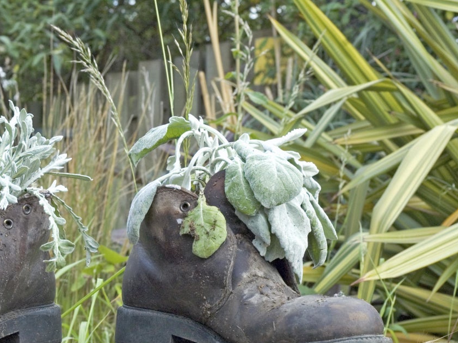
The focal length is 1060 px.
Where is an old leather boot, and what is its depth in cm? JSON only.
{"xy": [233, 300], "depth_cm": 105.1}
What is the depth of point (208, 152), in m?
1.13
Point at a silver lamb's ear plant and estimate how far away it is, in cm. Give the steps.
Pixel: (246, 188)
Edge pixels: (134, 145), (335, 232)
Span in the image = √((335 − 134)² + (232 − 145)²) = 219 px
Real span ≈ 22.2 cm
Distance from the camera = focal length × real span / span in the image = 1060 × 22.2 / 219 = 107.5 cm
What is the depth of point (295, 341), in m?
0.99
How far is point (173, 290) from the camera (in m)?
1.09
